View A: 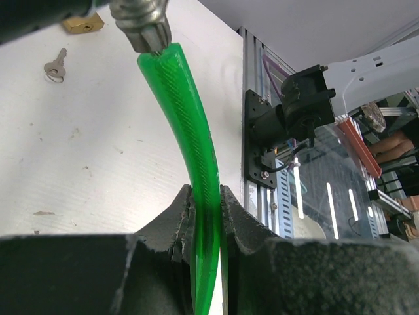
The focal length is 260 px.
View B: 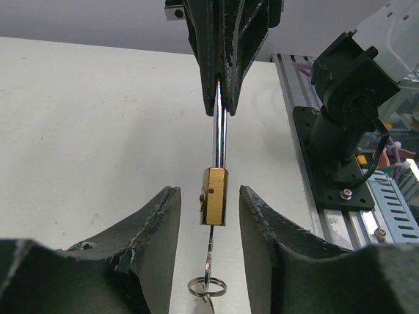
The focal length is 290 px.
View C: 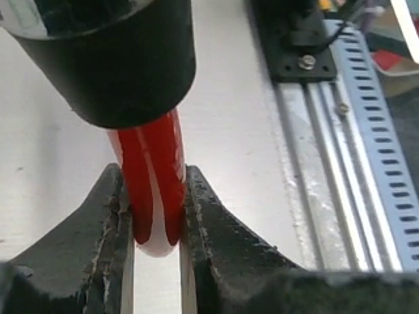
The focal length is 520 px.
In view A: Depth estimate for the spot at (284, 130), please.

around 16.2 in

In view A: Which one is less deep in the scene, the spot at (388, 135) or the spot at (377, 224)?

the spot at (377, 224)

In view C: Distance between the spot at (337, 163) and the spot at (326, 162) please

around 0.4 in

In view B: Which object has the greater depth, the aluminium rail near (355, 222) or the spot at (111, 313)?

the aluminium rail near (355, 222)

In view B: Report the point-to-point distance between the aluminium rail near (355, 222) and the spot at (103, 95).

around 15.8 in

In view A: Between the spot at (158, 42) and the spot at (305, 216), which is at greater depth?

the spot at (305, 216)

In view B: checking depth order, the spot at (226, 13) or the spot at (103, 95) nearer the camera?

the spot at (226, 13)

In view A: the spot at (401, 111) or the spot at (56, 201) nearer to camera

the spot at (56, 201)

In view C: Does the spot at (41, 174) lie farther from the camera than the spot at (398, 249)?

no

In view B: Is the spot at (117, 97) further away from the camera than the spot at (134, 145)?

yes

